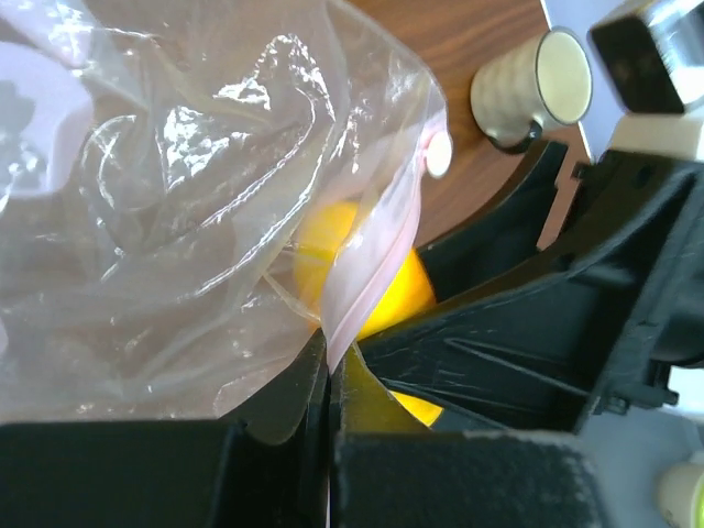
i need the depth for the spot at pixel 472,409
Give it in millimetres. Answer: 155 millimeters
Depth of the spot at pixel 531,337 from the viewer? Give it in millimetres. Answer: 147 millimeters
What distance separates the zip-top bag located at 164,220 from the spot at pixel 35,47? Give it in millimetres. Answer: 125 millimeters
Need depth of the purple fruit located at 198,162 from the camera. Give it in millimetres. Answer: I don't see any purple fruit in this image.
